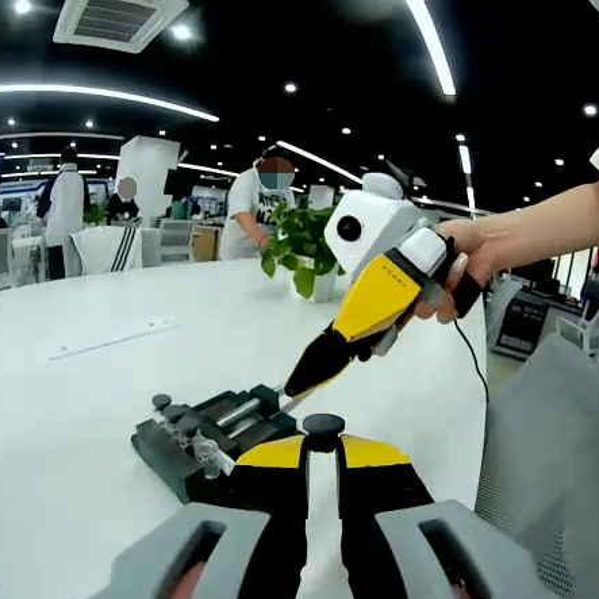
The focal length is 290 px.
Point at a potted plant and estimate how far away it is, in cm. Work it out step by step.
Location: (298, 246)
Opposite edges: (299, 295), (307, 209)
Span in the image = √((307 − 299)² + (295 − 209)²) = 86 px
Real span ≈ 24.2 cm
Depth = focal length × real span / span in the image = 290 × 24.2 / 86 = 81.6 cm
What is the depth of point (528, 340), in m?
2.510
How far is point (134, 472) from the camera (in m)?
0.199
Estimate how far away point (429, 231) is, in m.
0.154
